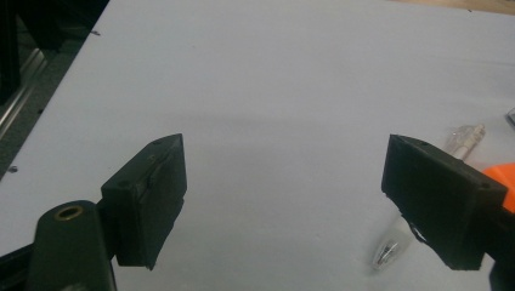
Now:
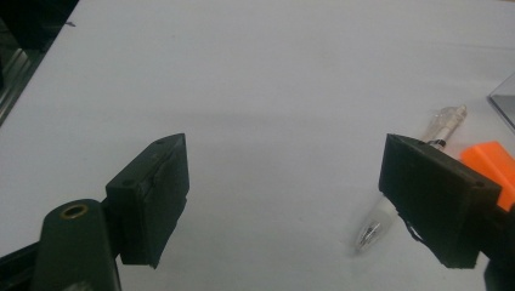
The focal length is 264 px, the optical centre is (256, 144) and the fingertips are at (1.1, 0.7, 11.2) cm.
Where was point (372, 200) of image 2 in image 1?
[388, 219]
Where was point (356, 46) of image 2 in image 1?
[371, 59]
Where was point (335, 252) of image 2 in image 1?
[350, 269]
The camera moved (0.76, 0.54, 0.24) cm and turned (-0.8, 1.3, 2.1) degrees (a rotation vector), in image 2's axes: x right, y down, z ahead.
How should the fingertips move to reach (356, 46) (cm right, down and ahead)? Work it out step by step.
In image 1: (371, 59)
Lens distortion: small
Without the rotation = (371, 59) rotated by (0.8, -1.3, -2.1) degrees = (361, 52)
Shift in y = 52 - 46 = 6 px, too small to triangulate
Depth by eye ~ 23.2 cm
Right of the camera = (x - centre x) * depth / focal length = (356 - 256) * 23.2 / 264 = 8.8 cm
Down from the camera = (y - centre y) * depth / focal length = (46 - 144) * 23.2 / 264 = -8.6 cm
Offset = (right, down, depth) - fingertips = (8.8, -8.6, 23.2) - (1.1, 0.7, 11.2) = (7.7, -9.3, 12.0) cm
Between the fingers? no
